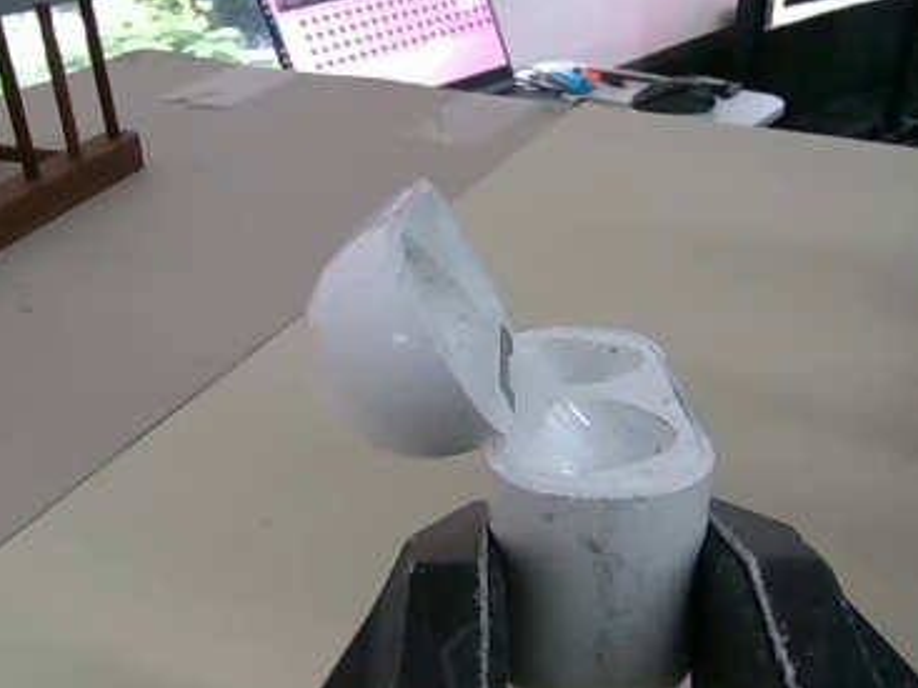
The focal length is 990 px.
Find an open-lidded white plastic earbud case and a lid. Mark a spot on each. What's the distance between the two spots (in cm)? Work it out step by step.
Open-lidded white plastic earbud case: pixel (581, 424), depth ≈ 9.1 cm
Lid: pixel (403, 316), depth ≈ 8.0 cm
Gap across the image ≈ 1.7 cm
Depth gap = 9.1 - 8.0 = 1.1 cm
Total distance = √(gap across the image² + depth gap²) = √(1.7² + 1.1²) = 2.0 cm
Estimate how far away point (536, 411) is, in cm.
9.2
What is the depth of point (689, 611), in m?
0.088
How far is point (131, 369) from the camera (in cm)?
36.7
